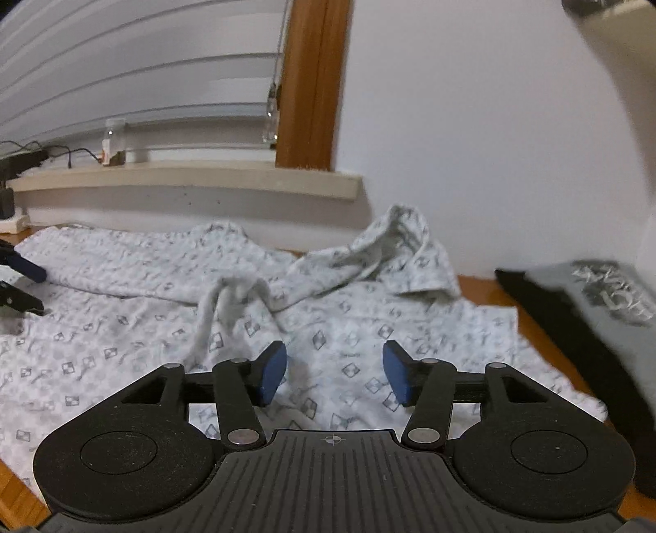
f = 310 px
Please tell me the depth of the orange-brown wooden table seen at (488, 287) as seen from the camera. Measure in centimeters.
Maybe 37.9 cm.

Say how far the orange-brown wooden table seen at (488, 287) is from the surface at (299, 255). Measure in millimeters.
Just about 259 mm.

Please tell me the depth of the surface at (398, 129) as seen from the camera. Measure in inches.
13.6 in from the camera.

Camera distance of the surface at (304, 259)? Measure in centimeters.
It's about 29.4 cm away.

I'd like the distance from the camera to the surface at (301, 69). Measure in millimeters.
Somewhere near 315 mm.

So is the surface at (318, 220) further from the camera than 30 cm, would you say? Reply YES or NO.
YES

